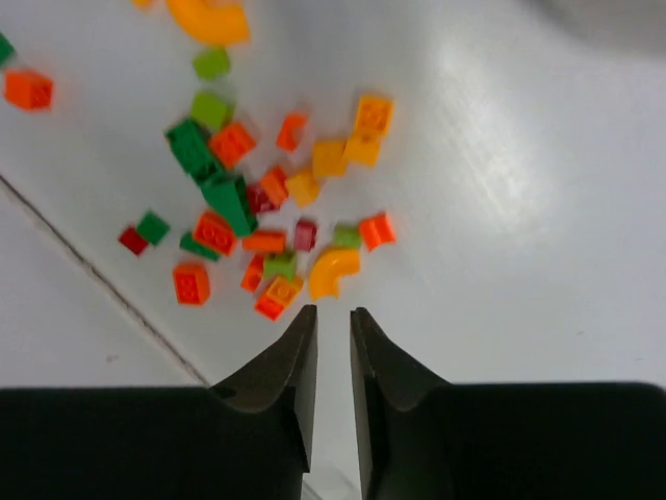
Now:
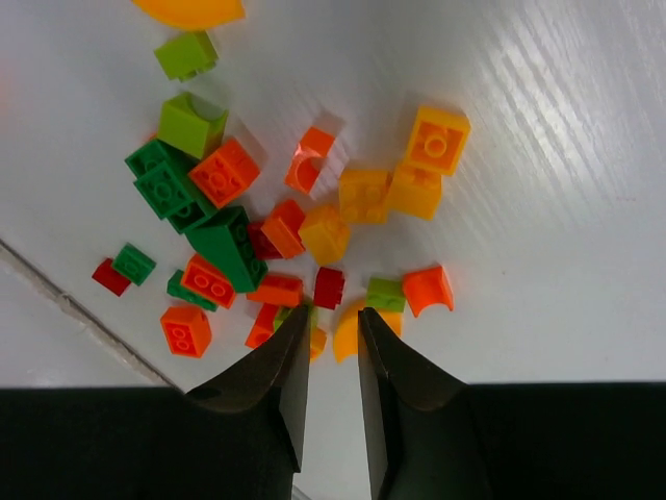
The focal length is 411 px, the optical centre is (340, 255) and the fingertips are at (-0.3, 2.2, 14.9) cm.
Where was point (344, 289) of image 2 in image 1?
[316, 236]
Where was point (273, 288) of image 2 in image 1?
[263, 238]
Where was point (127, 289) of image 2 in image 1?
[145, 249]
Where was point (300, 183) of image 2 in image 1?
[286, 145]
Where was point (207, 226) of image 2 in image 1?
[219, 183]
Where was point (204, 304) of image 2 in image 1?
[209, 255]
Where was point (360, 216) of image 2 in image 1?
[326, 171]
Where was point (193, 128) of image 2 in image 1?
[215, 108]
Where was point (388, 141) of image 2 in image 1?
[343, 119]
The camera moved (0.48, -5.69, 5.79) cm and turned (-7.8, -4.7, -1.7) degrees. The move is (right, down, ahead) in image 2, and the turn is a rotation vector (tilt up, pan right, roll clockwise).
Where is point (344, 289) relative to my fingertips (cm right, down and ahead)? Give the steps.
Same point in image 1: (316, 236)
Lens distortion: small
Without the rotation = (316, 236) rotated by (7.8, 4.7, 1.7) degrees = (351, 179)
Shift in y = 179 − 289 = -110 px
Pixels from centre = 179 − 255 = -76 px
Depth = (focal length × move down − pixels from centre × move ahead) / shift = (411 × (-5.69) − (-76) × 5.79) / (-110) = (-2338.59 − (-440.04)) / (-110) = -1898.55 / (-110) = 17.3 cm
Right of the camera = (x − centre x) × depth / focal length = (344 − 340) × 17.3 / 411 = 0.2 cm
Down from the camera = (y − centre y) × depth / focal length = (289 − 255) × 17.3 / 411 = 1.4 cm
From the fingertips = (right, down, depth) − fingertips = (0.2, 1.4, 17.3) − (-0.3, 2.2, 14.9) = (0.5, -0.8, 2.4) cm
Is that point where the fingertips would close? no
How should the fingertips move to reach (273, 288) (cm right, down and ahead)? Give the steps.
Same point in image 1: (263, 238)
Lens distortion: small
Without the rotation = (263, 238) rotated by (7.8, 4.7, 1.7) degrees = (298, 180)
Shift in y = 180 − 288 = -108 px
Pixels from centre = 180 − 255 = -75 px
Depth = (focal length × move down − pixels from centre × move ahead) / shift = (411 × (-5.69) − (-75) × 5.79) / (-108) = (-2338.59 − (-434.25)) / (-108) = -1904.34 / (-108) = 17.6 cm
Right of the camera = (x − centre x) × depth / focal length = (273 − 340) × 17.6 / 411 = -2.9 cm
Down from the camera = (y − centre y) × depth / focal length = (288 − 255) × 17.6 / 411 = 1.4 cm
From the fingertips = (right, down, depth) − fingertips = (-2.9, 1.4, 17.6) − (-0.3, 2.2, 14.9) = (-2.6, -0.8, 2.7) cm
Is that point where the fingertips would close? no
